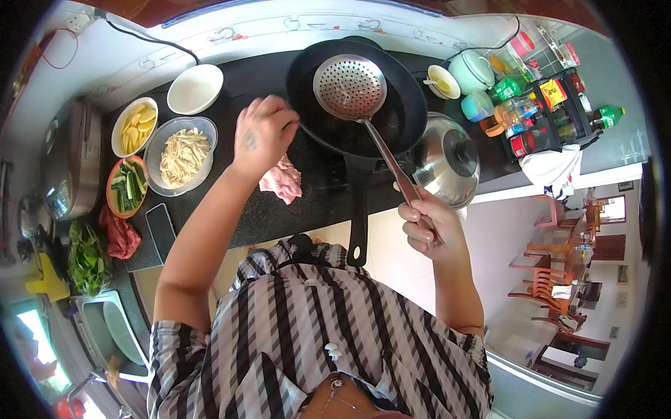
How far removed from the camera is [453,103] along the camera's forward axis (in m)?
0.735

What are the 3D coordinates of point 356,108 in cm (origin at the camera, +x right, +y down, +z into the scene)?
(4.6, -21.4, 42.6)

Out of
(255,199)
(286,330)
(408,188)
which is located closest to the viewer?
(286,330)

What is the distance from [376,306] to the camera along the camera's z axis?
0.232 meters

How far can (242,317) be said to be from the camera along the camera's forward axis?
18.7cm

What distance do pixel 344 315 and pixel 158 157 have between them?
57.1 cm

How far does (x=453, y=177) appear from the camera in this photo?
25.57 inches

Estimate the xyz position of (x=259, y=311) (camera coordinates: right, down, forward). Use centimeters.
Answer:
(-7.7, 10.4, 19.5)

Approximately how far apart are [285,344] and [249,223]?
0.386m

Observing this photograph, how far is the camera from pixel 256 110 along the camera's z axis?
270mm

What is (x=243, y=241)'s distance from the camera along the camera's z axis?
1.644 feet

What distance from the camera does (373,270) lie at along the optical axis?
141.2 centimetres

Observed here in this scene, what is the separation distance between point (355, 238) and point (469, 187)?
541mm

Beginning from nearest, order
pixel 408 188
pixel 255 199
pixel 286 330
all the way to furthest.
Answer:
pixel 286 330, pixel 408 188, pixel 255 199

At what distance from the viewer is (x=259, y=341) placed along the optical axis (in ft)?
0.554

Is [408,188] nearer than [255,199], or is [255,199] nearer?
[408,188]

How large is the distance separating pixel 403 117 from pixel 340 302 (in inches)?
19.81

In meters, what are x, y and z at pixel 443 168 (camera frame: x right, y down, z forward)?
(0.347, -0.130, 0.632)

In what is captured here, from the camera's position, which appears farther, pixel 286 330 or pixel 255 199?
pixel 255 199

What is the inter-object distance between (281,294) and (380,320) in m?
0.113

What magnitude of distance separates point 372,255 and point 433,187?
2.651 feet

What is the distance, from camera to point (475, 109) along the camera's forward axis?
0.646 m
